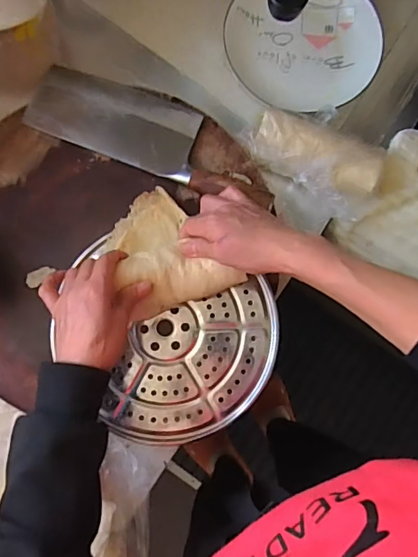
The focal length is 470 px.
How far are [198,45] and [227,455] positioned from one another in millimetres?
1038

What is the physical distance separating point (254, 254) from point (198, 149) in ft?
0.63

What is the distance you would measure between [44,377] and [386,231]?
443 millimetres

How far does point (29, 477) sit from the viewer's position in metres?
0.36

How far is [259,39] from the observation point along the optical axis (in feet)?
2.03

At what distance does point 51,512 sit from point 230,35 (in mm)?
564

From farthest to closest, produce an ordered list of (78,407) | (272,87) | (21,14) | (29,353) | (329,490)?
(272,87) → (29,353) → (21,14) → (78,407) → (329,490)

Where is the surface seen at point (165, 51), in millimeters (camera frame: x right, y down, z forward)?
(-58, -298, 613)

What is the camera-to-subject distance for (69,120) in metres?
0.56

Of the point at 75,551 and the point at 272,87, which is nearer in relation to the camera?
the point at 75,551

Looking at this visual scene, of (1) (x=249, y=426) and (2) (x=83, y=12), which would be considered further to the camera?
(1) (x=249, y=426)

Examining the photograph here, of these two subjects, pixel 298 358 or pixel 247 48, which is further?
pixel 298 358

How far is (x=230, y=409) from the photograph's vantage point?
52.1cm

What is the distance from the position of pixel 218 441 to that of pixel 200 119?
97.8 cm

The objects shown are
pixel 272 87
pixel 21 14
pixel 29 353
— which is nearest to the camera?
pixel 21 14

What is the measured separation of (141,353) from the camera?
532 millimetres

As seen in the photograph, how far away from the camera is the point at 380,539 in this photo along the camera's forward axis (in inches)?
10.29

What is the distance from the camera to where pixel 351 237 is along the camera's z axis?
0.61 meters

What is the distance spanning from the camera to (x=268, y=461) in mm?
1280

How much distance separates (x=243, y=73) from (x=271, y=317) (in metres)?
0.32

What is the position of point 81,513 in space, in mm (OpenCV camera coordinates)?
(-103, 191, 378)

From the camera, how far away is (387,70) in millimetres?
634

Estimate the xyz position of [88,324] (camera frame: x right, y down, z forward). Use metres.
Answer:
(-0.109, 0.042, 0.422)
